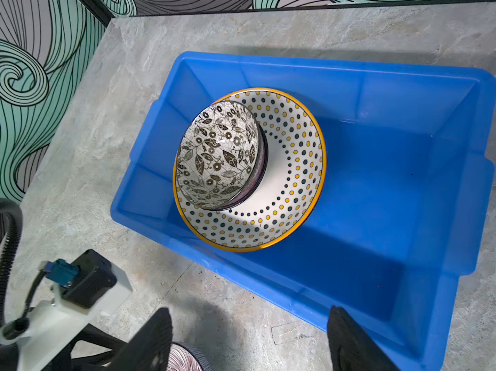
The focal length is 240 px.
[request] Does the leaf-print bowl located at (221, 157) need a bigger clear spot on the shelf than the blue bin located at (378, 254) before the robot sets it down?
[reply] no
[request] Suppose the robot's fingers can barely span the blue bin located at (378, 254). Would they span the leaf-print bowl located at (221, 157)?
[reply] yes
